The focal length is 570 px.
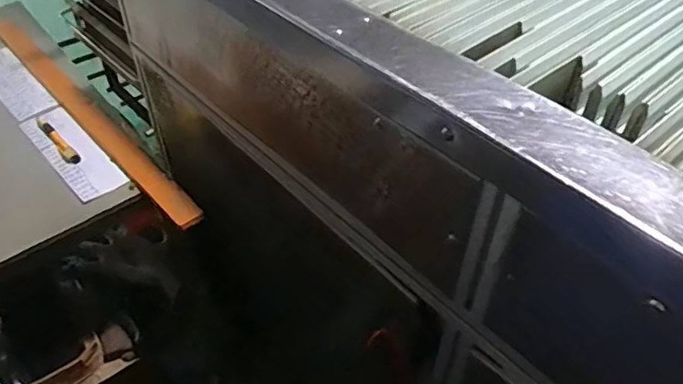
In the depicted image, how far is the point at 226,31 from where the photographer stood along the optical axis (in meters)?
0.571

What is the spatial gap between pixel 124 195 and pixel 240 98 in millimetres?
198

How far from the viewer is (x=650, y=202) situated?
0.313 meters

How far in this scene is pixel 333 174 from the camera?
1.777ft

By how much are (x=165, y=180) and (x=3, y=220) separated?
0.196 m

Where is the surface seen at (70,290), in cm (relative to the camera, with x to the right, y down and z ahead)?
(-43.6, 15.8, 91.5)

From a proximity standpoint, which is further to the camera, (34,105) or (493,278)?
(34,105)

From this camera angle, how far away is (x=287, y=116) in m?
0.563

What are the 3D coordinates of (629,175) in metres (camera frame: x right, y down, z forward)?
(0.166, -0.009, 0.328)

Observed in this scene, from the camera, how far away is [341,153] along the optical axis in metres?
0.506

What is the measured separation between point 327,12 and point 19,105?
612 millimetres

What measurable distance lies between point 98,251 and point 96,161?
0.797 feet

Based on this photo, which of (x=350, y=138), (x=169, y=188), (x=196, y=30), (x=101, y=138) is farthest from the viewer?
(x=101, y=138)

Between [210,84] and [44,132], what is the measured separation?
0.938ft

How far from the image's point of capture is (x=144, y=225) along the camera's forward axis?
934 mm

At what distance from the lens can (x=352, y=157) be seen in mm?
493

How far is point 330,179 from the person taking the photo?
55.1 cm

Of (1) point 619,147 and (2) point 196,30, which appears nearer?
(1) point 619,147

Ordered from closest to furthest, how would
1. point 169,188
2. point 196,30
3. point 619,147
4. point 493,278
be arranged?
1. point 619,147
2. point 493,278
3. point 196,30
4. point 169,188

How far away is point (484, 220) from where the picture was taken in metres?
0.399

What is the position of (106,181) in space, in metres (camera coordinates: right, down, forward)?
(-0.297, -0.013, 0.719)

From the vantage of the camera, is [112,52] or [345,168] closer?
[345,168]

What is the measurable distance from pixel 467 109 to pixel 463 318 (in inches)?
7.11
